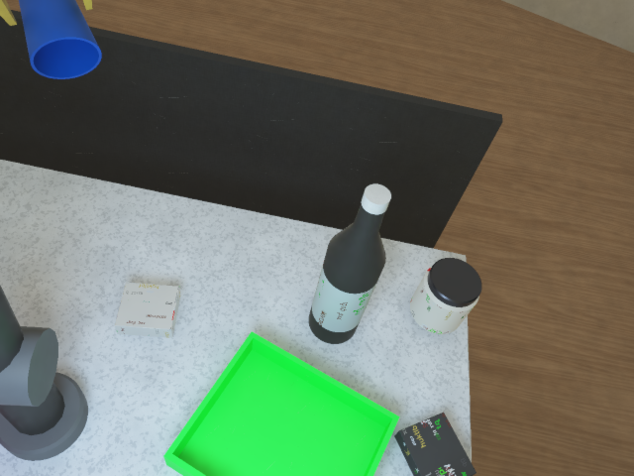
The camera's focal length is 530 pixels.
Q: the bottle at (x=351, y=271) further from lens than the surface at (x=371, y=32)
Return a boolean.
A: False
Q: Camera-to-jar at (x=446, y=296) range?
A: Roughly 0.76 m.
Q: how far away is the surface at (x=427, y=201) from the camera in this shot
A: Roughly 1.11 m.
